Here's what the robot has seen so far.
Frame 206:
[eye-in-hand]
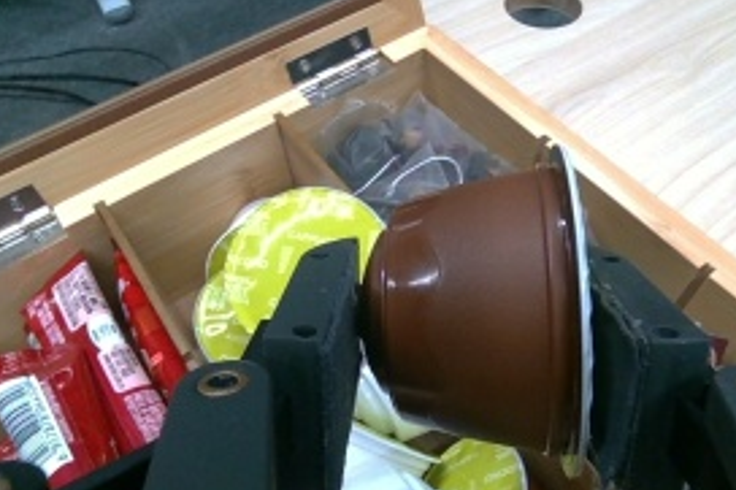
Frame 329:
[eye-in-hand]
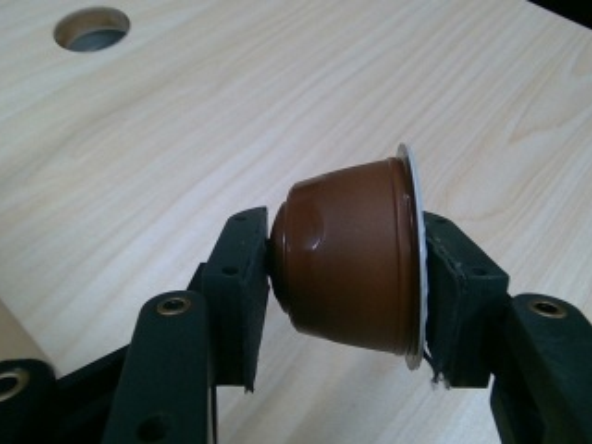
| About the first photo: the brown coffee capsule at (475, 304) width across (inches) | 1.2 |
